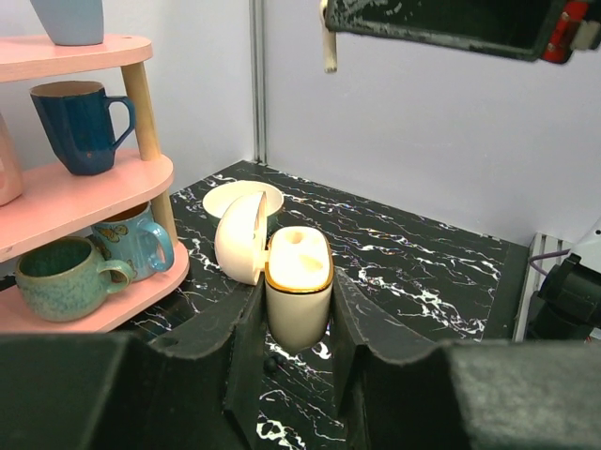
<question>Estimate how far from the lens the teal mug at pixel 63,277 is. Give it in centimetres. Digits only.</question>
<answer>45.5</answer>
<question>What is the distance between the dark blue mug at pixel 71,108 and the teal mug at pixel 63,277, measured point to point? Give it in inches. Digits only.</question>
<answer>8.2</answer>
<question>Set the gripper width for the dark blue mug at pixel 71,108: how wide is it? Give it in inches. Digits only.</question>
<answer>4.5</answer>
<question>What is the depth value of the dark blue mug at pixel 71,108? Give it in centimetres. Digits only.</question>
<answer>44.2</answer>
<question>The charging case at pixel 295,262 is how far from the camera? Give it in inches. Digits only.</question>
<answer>4.8</answer>
